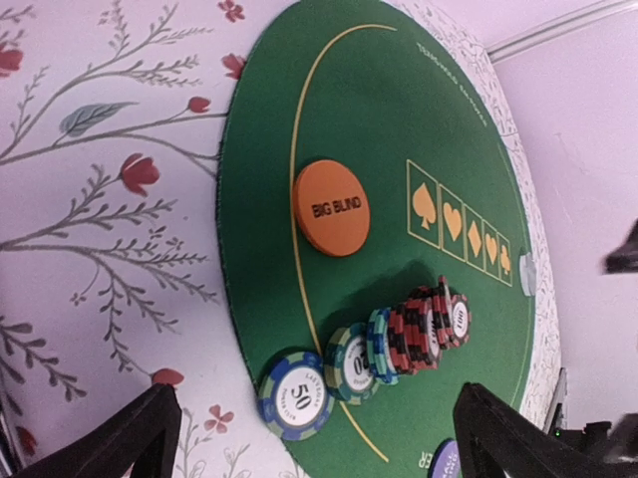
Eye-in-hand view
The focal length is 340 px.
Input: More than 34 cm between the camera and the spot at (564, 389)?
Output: Yes
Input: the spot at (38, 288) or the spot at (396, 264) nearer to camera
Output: spot at (38, 288)
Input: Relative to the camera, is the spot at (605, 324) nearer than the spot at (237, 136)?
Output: No
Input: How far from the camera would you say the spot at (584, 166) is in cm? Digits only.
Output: 52.0
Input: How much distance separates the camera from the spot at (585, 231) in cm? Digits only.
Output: 54.1
